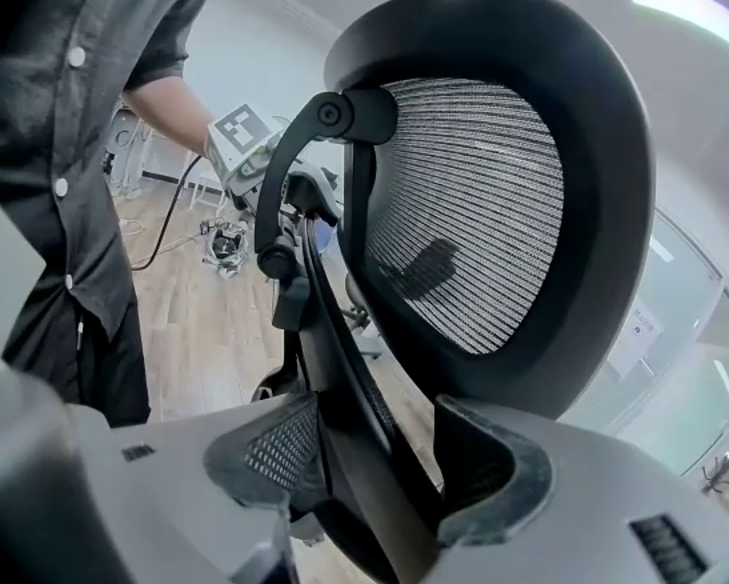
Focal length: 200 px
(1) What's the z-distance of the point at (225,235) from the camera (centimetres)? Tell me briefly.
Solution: The range from the camera to the point at (225,235) is 148.8 cm.
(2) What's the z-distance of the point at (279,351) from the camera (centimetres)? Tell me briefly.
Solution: The range from the camera to the point at (279,351) is 112.4 cm.
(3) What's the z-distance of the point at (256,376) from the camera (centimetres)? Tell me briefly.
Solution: The range from the camera to the point at (256,376) is 93.1 cm.
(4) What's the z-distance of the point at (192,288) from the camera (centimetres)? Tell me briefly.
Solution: The range from the camera to the point at (192,288) is 108.0 cm.
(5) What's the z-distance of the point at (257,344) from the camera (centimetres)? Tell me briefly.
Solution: The range from the camera to the point at (257,344) is 108.1 cm.
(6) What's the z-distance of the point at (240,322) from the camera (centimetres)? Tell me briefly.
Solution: The range from the camera to the point at (240,322) is 112.6 cm.
